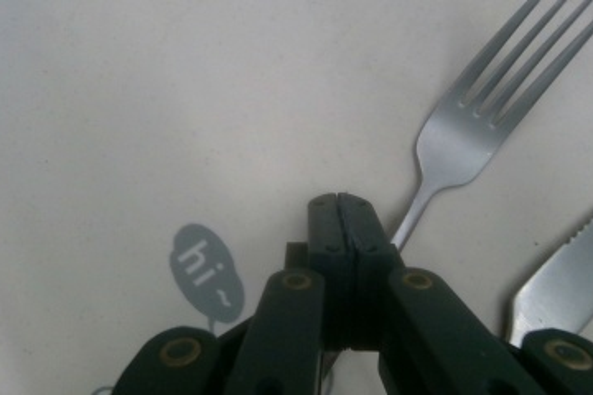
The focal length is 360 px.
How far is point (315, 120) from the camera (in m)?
0.115
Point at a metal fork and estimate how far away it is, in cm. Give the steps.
Pixel: (470, 124)
Edges: (456, 82), (513, 129)
Span in the image = √((513 − 456)² + (129 − 82)²) = 74 px
Actual span ≈ 2.4 cm
Depth = focal length × actual span / span in the image = 360 × 2.4 / 74 = 11.7 cm
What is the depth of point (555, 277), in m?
0.110
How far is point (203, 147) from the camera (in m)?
0.114
